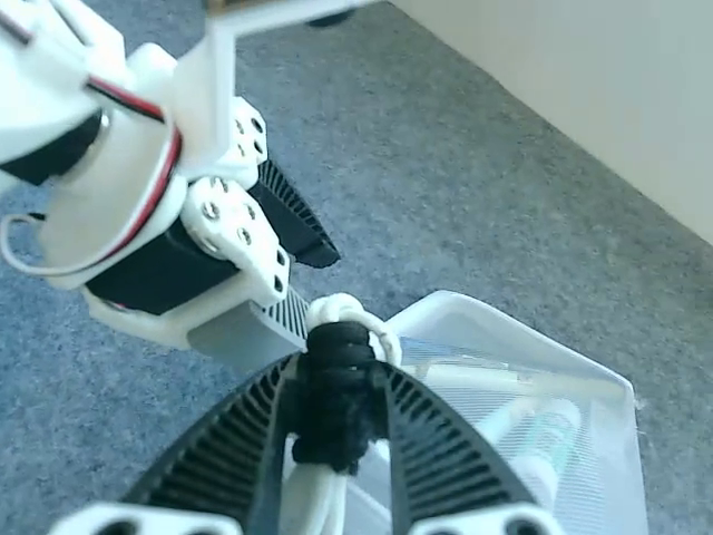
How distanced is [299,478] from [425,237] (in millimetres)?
274

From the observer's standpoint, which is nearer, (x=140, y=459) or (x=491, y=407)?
(x=140, y=459)

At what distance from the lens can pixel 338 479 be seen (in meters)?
0.116

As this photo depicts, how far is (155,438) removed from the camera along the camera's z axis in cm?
23.0

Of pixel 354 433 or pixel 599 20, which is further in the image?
pixel 599 20

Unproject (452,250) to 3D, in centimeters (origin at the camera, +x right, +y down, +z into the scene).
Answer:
(6.1, -1.3, 37.1)

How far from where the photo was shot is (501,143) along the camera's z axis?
1.627 ft

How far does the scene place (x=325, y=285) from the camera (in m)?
0.315

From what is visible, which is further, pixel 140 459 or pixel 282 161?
pixel 282 161

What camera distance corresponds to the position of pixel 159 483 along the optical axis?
0.269ft

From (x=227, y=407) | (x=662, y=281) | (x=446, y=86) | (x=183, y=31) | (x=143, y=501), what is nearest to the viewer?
(x=143, y=501)

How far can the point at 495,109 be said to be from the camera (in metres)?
0.539

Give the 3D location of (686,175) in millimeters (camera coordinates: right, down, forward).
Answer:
(286, -84, 455)

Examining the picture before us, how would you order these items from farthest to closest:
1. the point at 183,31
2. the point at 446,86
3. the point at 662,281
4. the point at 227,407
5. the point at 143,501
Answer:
the point at 446,86 > the point at 183,31 > the point at 662,281 > the point at 227,407 > the point at 143,501

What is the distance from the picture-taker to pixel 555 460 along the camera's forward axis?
0.907ft

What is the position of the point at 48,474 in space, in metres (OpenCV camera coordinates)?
(-0.134, 0.086, 0.209)

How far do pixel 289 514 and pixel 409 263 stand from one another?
249mm

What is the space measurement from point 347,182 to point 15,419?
0.257 m

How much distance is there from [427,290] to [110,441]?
0.657 ft

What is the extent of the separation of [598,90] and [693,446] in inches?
12.47

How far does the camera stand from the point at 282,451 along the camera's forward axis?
3.92 inches

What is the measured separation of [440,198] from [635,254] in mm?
177

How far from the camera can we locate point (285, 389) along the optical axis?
10.9cm
